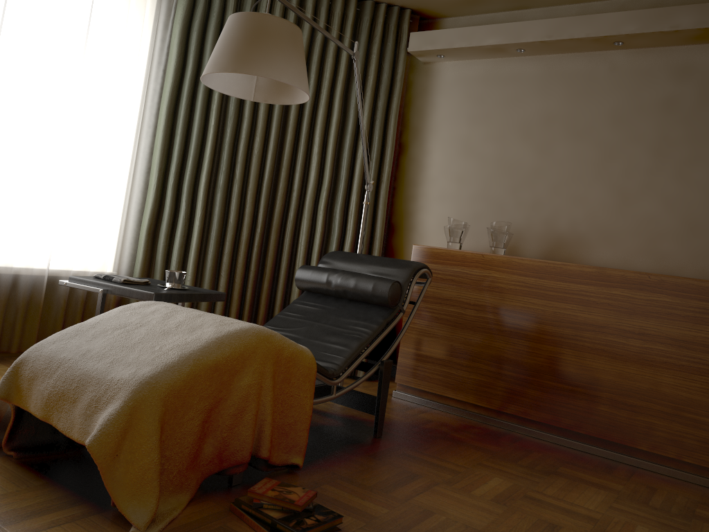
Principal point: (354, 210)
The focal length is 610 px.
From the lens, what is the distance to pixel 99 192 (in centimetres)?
353

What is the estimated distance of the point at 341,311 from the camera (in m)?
2.92

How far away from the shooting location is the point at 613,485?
251 centimetres

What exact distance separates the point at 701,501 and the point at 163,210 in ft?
10.3

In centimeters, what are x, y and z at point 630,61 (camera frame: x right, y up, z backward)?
(158, 85, -349)

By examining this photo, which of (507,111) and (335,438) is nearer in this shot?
(335,438)

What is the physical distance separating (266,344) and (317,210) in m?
1.97

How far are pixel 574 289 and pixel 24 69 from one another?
9.89 feet

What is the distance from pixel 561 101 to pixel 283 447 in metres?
2.61

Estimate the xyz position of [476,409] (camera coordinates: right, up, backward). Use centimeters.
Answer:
(66, -107, -330)

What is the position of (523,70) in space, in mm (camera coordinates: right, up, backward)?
(1063, 883, -3841)

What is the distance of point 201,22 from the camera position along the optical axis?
12.5ft

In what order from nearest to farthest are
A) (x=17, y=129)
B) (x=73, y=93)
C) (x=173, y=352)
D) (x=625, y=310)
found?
(x=173, y=352) < (x=625, y=310) < (x=17, y=129) < (x=73, y=93)

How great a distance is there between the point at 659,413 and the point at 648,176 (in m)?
1.27

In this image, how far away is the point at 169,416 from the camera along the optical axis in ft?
5.73

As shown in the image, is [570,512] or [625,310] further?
[625,310]

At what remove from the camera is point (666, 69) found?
11.1 ft

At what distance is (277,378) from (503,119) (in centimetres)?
242

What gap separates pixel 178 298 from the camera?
107 inches

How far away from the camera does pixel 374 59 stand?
405 cm

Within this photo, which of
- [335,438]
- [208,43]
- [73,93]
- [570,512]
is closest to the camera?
[570,512]

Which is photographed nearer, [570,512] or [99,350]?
[99,350]

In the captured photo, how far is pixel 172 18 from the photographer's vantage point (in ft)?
12.7
